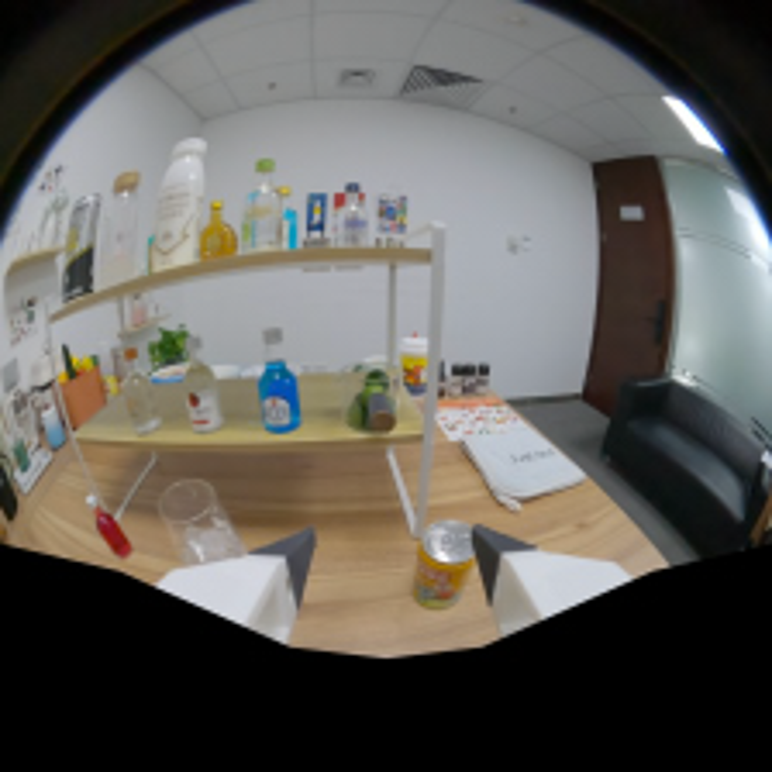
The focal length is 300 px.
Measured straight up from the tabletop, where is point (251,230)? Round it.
35 cm.

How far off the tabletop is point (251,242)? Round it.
34 cm.

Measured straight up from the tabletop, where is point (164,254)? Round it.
34 cm.

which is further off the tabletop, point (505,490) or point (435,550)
Point (435,550).

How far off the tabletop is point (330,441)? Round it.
16 cm.

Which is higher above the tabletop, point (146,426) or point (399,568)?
Point (146,426).

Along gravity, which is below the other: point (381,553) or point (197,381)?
Point (381,553).

